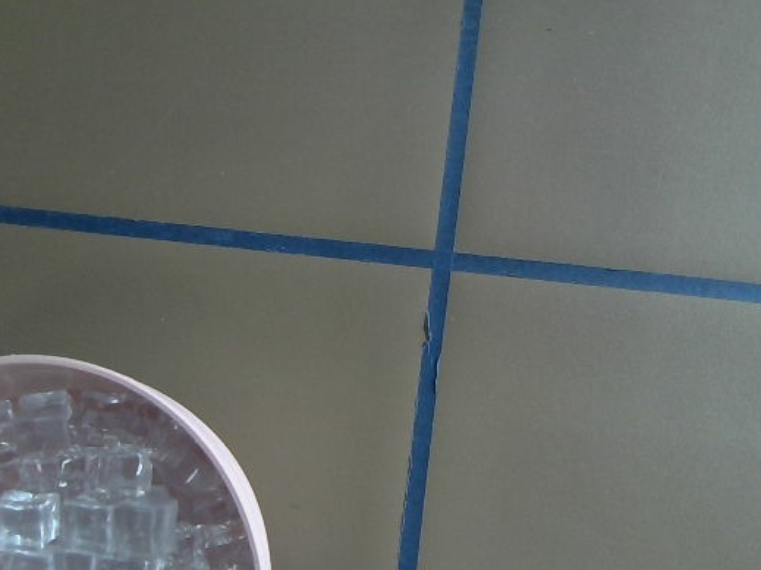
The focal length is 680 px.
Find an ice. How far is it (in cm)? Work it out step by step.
Position in the image: (21, 517)
Endpoints: (23, 491), (23, 548)
Size in the image = 548 − 491 = 57 px
Physical size ≈ 2.6 cm
Depth = focal length × physical size / size in the image = 680 × 2.6 / 57 = 31.0 cm
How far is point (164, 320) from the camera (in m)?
0.38
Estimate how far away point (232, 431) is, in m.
0.37
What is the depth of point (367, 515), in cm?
36.2
